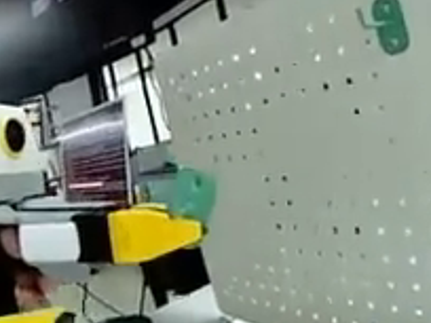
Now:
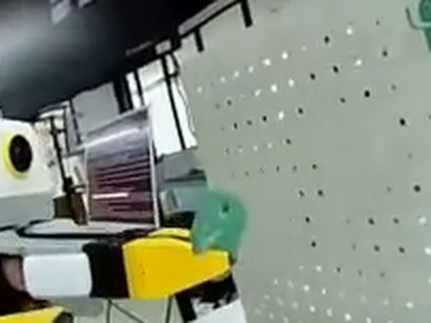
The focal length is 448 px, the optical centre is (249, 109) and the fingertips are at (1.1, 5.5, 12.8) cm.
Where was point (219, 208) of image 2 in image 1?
[192, 182]
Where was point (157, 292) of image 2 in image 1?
[138, 256]
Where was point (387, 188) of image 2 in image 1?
[345, 174]
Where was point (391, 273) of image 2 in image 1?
[349, 253]
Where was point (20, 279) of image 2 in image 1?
[15, 247]
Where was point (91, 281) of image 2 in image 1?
[79, 247]
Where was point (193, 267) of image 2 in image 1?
[170, 234]
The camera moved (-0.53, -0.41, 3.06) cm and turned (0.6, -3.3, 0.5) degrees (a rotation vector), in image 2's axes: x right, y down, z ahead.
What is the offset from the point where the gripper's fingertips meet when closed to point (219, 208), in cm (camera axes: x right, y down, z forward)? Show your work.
In image 1: (192, 182)
Lens distortion: small
Without the rotation = (192, 182) rotated by (-0.6, 3.3, -0.5) degrees = (219, 187)
Disparity in y = 187 - 208 = -21 px
Pixels from centre = 187 - 109 = 78 px
Depth = (focal length * move down - pixels from centre * move ahead) / disparity = (448 * (-0.41) - 78 * 3.06) / (-21) = (-183.68 - 238.68) / (-21) = -422.36 / (-21) = 20.1 cm
Right of the camera = (x - centre x) * depth / focal length = (219 - 249) * 20.1 / 448 = -1.3 cm
Down from the camera = (y - centre y) * depth / focal length = (208 - 109) * 20.1 / 448 = 4.4 cm
From the fingertips = (right, down, depth) - fingertips = (-1.3, 4.4, 20.1) - (1.1, 5.5, 12.8) = (-2.4, -1.1, 7.3) cm
If I closed now, would that point be between the fingertips? no
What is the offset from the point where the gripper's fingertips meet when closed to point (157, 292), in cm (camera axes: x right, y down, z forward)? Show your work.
In image 1: (138, 256)
Lens distortion: too large to triangulate
Depth by eye ≈ 18.8 cm
Right of the camera ≈ -4.2 cm
Down from the camera ≈ 8.3 cm
From the fingertips = (right, down, depth) - fingertips = (-4.2, 8.3, 18.8) - (1.1, 5.5, 12.8) = (-5.3, 2.8, 6.0) cm
If I closed now, would that point be between the fingertips? no
